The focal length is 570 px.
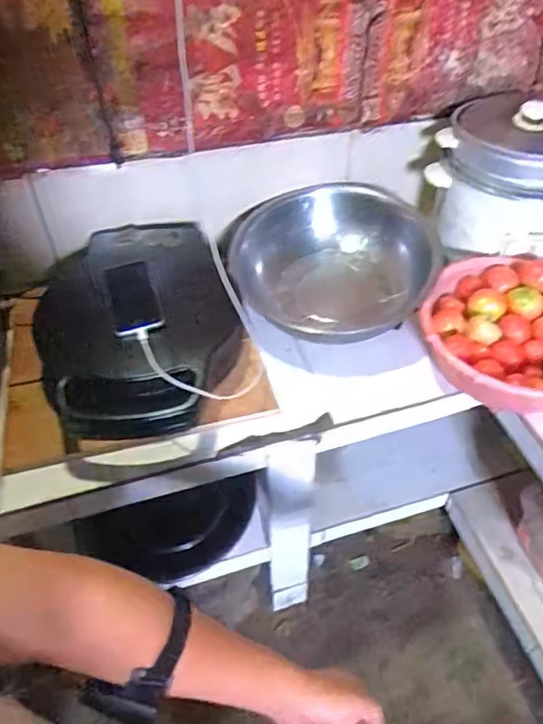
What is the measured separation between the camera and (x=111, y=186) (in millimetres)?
1013

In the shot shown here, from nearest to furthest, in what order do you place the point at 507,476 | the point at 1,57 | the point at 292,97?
the point at 1,57 → the point at 292,97 → the point at 507,476

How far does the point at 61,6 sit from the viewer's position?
2.619ft

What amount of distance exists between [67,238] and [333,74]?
56.7 cm

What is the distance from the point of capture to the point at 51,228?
1043mm

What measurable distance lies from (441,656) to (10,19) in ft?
4.98

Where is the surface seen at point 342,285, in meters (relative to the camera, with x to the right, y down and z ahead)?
(0.145, -0.157, 1.156)

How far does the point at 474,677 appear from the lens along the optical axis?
133.4 cm

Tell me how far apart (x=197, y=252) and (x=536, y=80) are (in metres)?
0.77

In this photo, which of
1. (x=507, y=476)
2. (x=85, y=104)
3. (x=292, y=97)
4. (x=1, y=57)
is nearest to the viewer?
(x=1, y=57)

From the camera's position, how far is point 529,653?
1166 millimetres

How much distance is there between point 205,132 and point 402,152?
1.312 ft

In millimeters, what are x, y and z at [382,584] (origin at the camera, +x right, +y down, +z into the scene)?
(284, 563, 1467)

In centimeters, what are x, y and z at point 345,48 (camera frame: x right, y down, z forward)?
(13.0, -55.1, 97.5)

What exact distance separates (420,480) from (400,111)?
766 mm

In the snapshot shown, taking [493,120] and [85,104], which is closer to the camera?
[85,104]

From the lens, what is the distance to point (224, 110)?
0.98 metres

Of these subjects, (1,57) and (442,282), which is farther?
(442,282)

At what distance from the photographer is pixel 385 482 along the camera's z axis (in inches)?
49.19

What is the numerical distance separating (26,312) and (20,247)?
120mm

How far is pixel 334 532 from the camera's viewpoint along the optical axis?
1214 mm

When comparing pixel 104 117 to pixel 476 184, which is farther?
pixel 476 184

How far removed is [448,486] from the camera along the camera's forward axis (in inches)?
49.39
